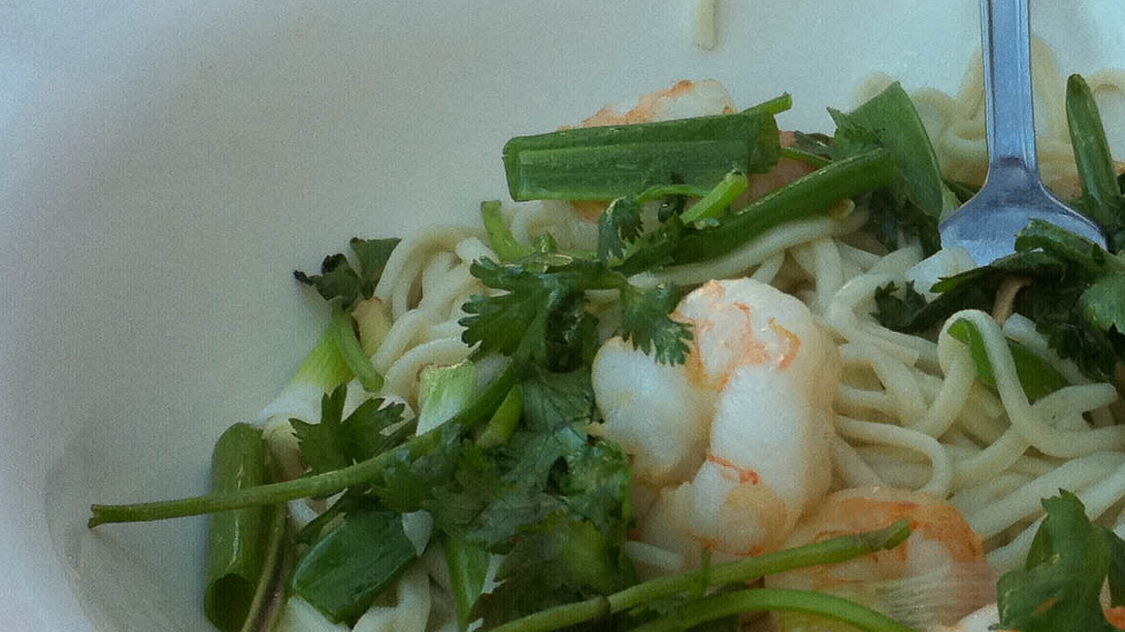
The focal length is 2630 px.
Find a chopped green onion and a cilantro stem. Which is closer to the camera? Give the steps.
Chopped green onion: pixel (639, 155), depth: about 43.4 cm
Cilantro stem: pixel (688, 586), depth: about 36.5 cm
Comparison: 36.5 < 43.4
Closer to the camera: cilantro stem
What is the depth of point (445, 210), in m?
0.468
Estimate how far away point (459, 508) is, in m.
0.379
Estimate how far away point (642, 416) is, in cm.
38.5
